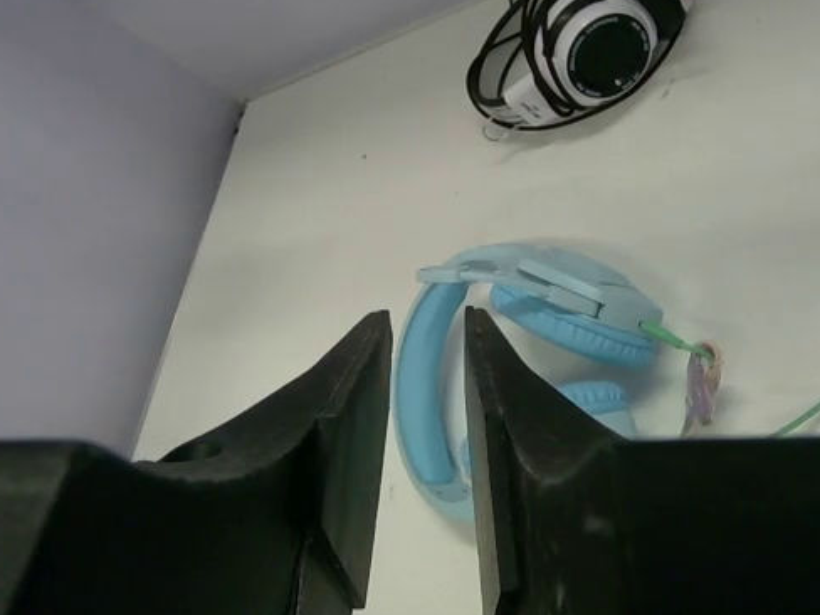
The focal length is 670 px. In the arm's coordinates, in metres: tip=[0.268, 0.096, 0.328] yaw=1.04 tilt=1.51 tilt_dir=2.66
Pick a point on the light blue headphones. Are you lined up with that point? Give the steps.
Light blue headphones: pixel (572, 299)
Spot straight below the gripper: (798, 534)
Error right in the picture ~ -0.069 m
Error up in the picture ~ 0.126 m
Picture right, in the arm's axes = (cos(yaw), sin(yaw)) = (cos(1.04), sin(1.04)) = (0.506, 0.862)
Picture up, in the arm's axes = (-sin(yaw), cos(yaw)) = (-0.862, 0.506)
Move = error right * picture right + error up * picture up = -0.069 * (0.506, 0.862) + 0.126 * (-0.862, 0.506) = (-0.144, 0.004) m
Target = tip + move = (0.268, 0.096) + (-0.144, 0.004) = (0.124, 0.100) m
Length of the move = sqrt((-0.144)**2 + 0.004**2) = 0.144 m
Lined up (within 0.02 m)? 0.144 >= 0.02, so no
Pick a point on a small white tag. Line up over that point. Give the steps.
Small white tag: pixel (523, 98)
Spot straight below the gripper: (798, 534)
Error right in the picture ~ -0.097 m
Error up in the picture ~ 0.328 m
Picture right, in the arm's axes = (cos(yaw), sin(yaw)) = (cos(1.04), sin(1.04)) = (0.506, 0.862)
Picture up, in the arm's axes = (-sin(yaw), cos(yaw)) = (-0.862, 0.506)
Move = error right * picture right + error up * picture up = -0.097 * (0.506, 0.862) + 0.328 * (-0.862, 0.506) = (-0.332, 0.082) m
Target = tip + move = (0.268, 0.096) + (-0.332, 0.082) = (-0.064, 0.178) m
Length of the move = sqrt((-0.332)**2 + 0.082**2) = 0.342 m
Lined up to begin with (within 0.02 m)? 0.342 >= 0.02, so no
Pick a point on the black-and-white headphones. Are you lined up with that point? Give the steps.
Black-and-white headphones: pixel (599, 21)
Spot straight below the gripper: (798, 534)
Error right in the picture ~ -0.014 m
Error up in the picture ~ 0.330 m
Picture right, in the arm's axes = (cos(yaw), sin(yaw)) = (cos(1.04), sin(1.04)) = (0.506, 0.862)
Picture up, in the arm's axes = (-sin(yaw), cos(yaw)) = (-0.862, 0.506)
Move = error right * picture right + error up * picture up = -0.014 * (0.506, 0.862) + 0.330 * (-0.862, 0.506) = (-0.292, 0.155) m
Target = tip + move = (0.268, 0.096) + (-0.292, 0.155) = (-0.024, 0.251) m
Length of the move = sqrt((-0.292)**2 + 0.155**2) = 0.331 m
Lined up (within 0.02 m)? 0.331 >= 0.02, so no
